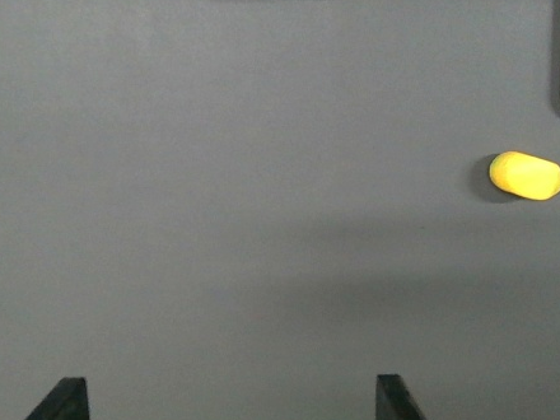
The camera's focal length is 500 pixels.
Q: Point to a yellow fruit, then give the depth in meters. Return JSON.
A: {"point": [527, 177], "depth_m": 0.54}
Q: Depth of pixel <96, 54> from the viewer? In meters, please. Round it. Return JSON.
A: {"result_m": 0.56}
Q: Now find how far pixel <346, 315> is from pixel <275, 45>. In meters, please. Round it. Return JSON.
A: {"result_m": 0.34}
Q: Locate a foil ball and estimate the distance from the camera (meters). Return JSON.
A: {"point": null, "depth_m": null}
